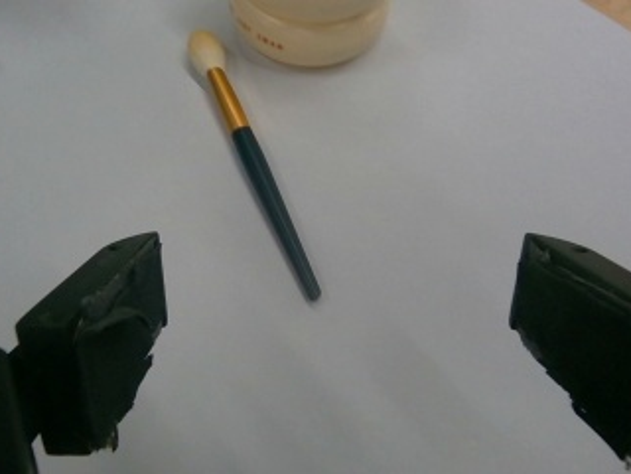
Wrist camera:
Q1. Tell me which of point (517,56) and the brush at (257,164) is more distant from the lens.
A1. Point (517,56), it's more distant.

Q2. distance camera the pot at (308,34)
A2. It's about 0.244 m away.

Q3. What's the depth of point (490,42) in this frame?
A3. I'd say 0.297 m.

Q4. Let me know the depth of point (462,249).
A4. The camera is 0.226 m from point (462,249).

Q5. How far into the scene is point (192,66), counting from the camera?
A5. Maybe 0.267 m.

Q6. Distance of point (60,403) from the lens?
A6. It's roughly 0.064 m from the lens.

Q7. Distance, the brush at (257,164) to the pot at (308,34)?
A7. approx 0.084 m

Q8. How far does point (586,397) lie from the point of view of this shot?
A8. It's about 0.076 m away.

